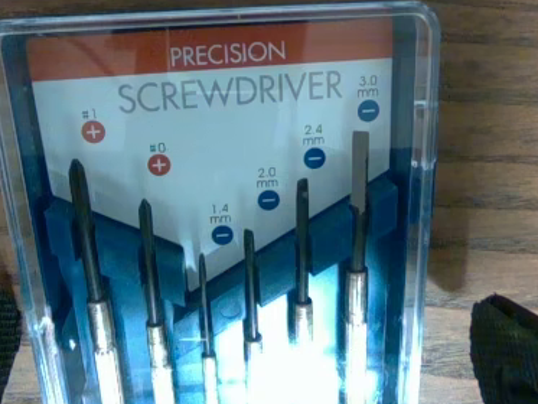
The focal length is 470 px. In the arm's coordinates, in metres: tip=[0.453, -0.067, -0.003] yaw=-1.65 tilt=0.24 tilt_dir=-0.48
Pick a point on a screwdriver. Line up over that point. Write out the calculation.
Screwdriver: at (100, 302)
Going straight down, the gripper lands at: (242, 317)
Gap right in the image ≈ -0.027 m
Gap up in the image ≈ 0.007 m
Image right, in the arm's axes = (cos(yaw), sin(yaw)) = (cos(-1.65), sin(-1.65)) = (-0.079, -0.997)
Image up, in the arm's axes = (-sin(yaw), cos(yaw)) = (0.997, -0.079)
Move = gap right × image right + gap up × image up = -0.027 × (-0.079, -0.997) + 0.007 × (0.997, -0.079) = (0.009, 0.026) m
Target = tip + move = (0.453, -0.067) + (0.009, 0.026) = (0.462, -0.041) m
Distance to move = √(0.009² + 0.026²) = 0.028 m
Lined up already (within 0.02 m)? 0.028 ≥ 0.02, so no
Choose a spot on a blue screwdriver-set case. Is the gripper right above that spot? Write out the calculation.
Blue screwdriver-set case: at (215, 132)
Going straight down, the gripper lands at: (242, 317)
Gap right in the image ≈ -0.005 m
Gap up in the image ≈ 0.039 m
Image right, in the arm's axes = (cos(yaw), sin(yaw)) = (cos(-1.65), sin(-1.65)) = (-0.079, -0.997)
Image up, in the arm's axes = (-sin(yaw), cos(yaw)) = (0.997, -0.079)
Move = gap right × image right + gap up × image up = -0.005 × (-0.079, -0.997) + 0.039 × (0.997, -0.079) = (0.039, 0.002) m
Target = tip + move = (0.453, -0.067) + (0.039, 0.002) = (0.492, -0.065) m
Distance to move = √(0.039² + 0.002²) = 0.039 m
Lined up (within 0.02 m)? 0.039 ≥ 0.02, so no
